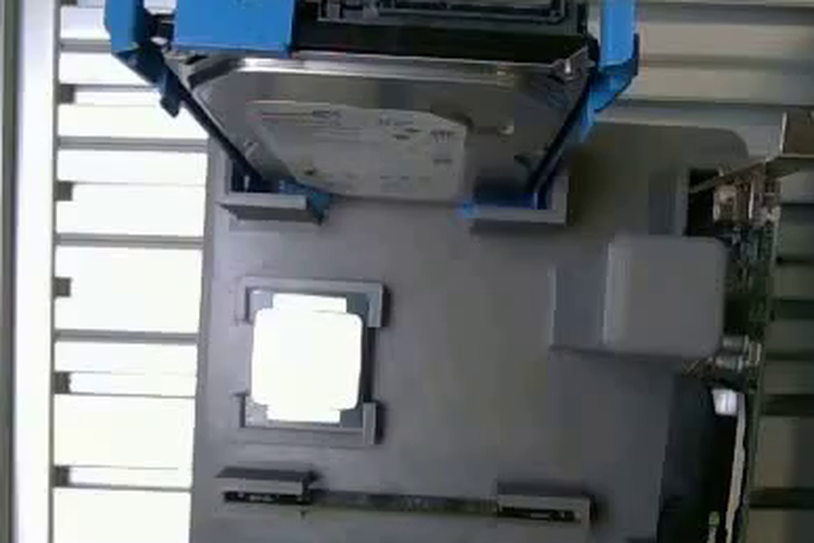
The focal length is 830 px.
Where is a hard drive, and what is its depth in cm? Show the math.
Location: (351, 89)
Opposite edges: (134, 70), (603, 107)
Apparent size = √((603 - 134)² + (107 - 70)²) = 470 px
Actual size ≈ 11.3 cm
Distance = focal length · actual size / apparent size = 830 · 11.3 / 470 = 20.0 cm
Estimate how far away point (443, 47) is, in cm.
18.4
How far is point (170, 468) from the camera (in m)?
0.347
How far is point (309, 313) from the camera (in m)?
0.321
